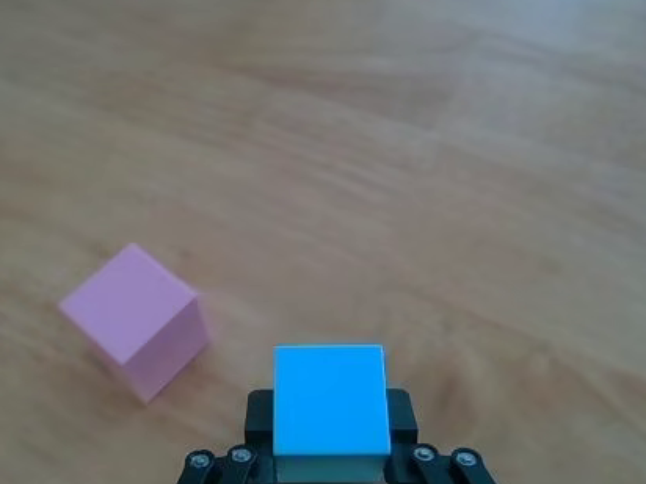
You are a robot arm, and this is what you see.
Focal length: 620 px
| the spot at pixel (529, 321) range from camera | 21 cm |
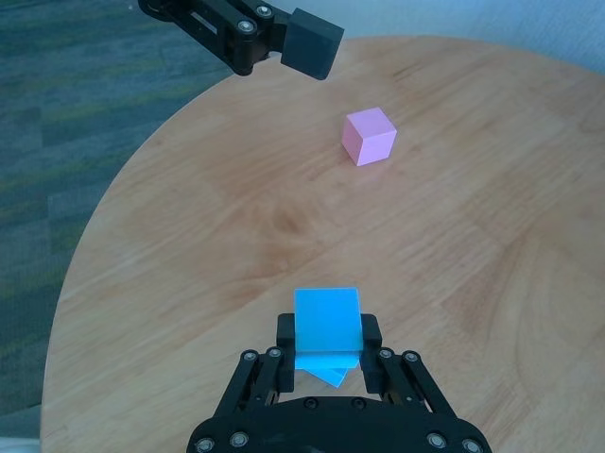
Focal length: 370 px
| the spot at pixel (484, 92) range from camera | 37 cm |
